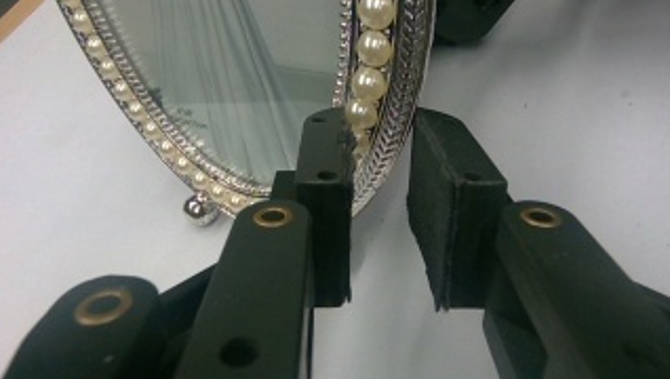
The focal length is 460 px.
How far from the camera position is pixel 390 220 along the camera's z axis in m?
0.150

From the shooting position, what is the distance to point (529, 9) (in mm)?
177

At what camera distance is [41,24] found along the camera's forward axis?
32.1 cm

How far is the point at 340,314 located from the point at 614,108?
0.109m

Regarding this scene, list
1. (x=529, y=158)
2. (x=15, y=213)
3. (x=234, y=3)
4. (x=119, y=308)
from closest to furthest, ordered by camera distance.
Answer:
1. (x=119, y=308)
2. (x=234, y=3)
3. (x=529, y=158)
4. (x=15, y=213)

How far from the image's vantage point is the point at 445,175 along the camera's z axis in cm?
8.3

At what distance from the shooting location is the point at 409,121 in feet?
0.341

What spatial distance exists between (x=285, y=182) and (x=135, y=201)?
0.125 meters

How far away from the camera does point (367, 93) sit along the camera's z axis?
0.103m

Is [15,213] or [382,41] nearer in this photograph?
[382,41]

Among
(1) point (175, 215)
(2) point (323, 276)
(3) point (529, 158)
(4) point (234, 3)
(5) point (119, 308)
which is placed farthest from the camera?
(1) point (175, 215)

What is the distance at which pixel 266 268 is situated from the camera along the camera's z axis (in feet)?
0.215

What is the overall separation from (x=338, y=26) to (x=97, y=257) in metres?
0.138

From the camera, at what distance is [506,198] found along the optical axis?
8.0cm

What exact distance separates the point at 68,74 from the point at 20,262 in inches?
4.89

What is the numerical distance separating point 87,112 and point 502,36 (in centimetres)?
20.8

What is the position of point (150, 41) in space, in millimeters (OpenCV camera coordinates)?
(-58, -47, 144)

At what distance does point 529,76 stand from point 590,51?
0.023 meters

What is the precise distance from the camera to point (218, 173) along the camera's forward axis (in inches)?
6.31

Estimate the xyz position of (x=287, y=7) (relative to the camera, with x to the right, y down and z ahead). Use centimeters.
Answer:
(-1.2, -4.7, 11.6)

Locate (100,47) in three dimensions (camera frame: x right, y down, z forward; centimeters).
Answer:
(-7.5, -4.6, 14.7)

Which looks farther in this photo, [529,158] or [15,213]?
[15,213]

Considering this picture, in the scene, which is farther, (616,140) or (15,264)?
(15,264)
